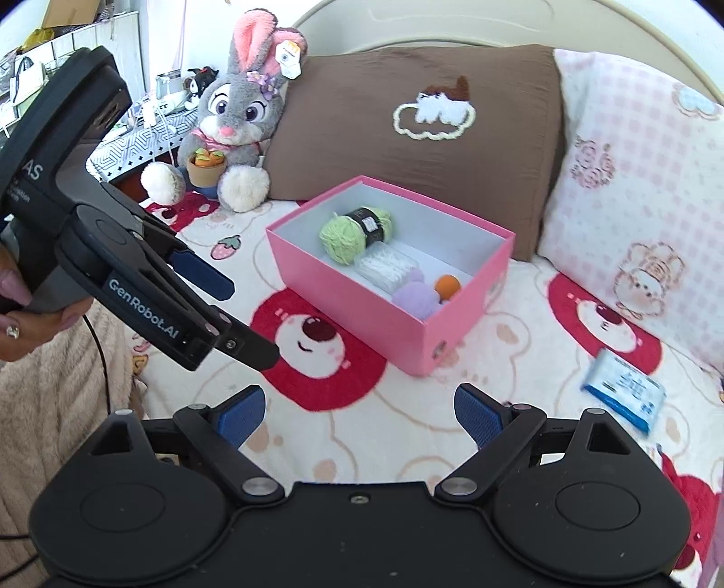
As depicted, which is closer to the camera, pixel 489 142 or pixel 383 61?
pixel 489 142

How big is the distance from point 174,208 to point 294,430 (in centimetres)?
69.4

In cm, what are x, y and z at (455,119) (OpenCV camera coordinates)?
(15.1, -30.2, 44.7)

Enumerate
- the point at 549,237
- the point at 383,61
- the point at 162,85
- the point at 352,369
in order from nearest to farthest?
the point at 352,369, the point at 549,237, the point at 383,61, the point at 162,85

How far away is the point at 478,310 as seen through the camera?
0.418 metres

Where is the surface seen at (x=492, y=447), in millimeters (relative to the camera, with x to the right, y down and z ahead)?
(31, 31, 69)

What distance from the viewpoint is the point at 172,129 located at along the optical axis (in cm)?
109.1

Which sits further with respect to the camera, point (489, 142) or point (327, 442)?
point (489, 142)

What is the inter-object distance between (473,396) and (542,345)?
354 mm

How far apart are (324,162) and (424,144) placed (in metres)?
0.219

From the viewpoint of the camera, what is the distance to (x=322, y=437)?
1.145ft

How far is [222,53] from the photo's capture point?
1083mm

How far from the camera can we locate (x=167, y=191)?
0.645 metres

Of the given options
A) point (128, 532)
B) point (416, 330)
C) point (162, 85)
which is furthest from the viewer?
point (162, 85)

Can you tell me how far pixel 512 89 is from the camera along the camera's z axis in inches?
14.89

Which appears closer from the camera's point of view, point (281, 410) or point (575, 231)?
point (281, 410)

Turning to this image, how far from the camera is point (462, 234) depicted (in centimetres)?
46.5

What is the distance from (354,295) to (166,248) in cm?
22.1

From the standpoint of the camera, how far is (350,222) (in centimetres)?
50.7

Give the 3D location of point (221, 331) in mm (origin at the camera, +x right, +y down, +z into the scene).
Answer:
(-60, 8, 140)

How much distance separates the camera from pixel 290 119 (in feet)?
2.174

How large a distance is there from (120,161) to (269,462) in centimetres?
132.7

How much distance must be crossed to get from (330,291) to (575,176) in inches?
15.49
